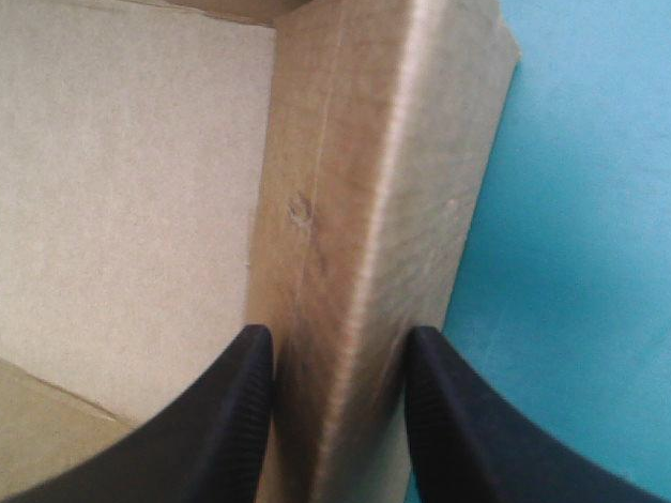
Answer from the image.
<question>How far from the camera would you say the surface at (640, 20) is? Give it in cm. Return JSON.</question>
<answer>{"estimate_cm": 15.4}</answer>
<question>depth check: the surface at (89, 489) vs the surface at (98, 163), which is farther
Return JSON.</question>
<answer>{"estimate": "surface at (98, 163)"}</answer>
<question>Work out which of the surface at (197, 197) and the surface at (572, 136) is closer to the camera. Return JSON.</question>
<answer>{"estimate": "surface at (572, 136)"}</answer>
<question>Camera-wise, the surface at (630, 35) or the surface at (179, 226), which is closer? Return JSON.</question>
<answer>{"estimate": "surface at (630, 35)"}</answer>
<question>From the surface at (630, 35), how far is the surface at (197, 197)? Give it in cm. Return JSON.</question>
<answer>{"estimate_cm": 15.6}</answer>
